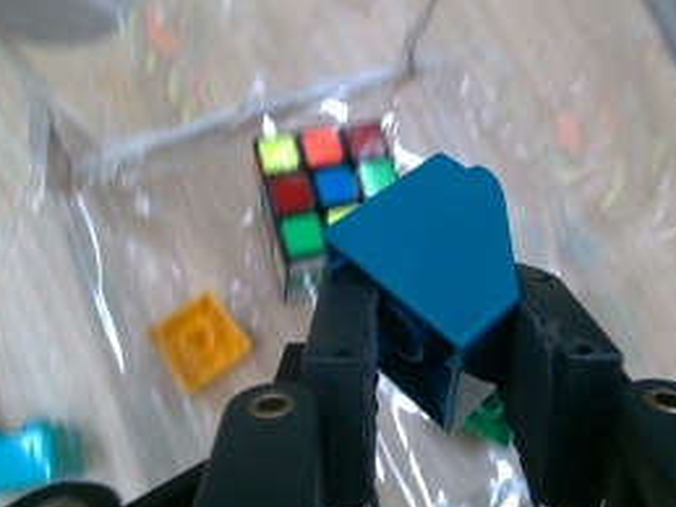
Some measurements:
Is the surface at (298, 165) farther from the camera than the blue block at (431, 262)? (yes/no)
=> Yes.
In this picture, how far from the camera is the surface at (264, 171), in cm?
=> 23.1 centimetres.
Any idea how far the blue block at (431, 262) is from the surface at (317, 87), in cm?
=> 24.2 centimetres.
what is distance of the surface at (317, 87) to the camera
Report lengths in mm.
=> 312 millimetres.
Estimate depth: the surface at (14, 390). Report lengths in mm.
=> 251 millimetres.
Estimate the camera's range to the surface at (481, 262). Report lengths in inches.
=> 3.5 inches.
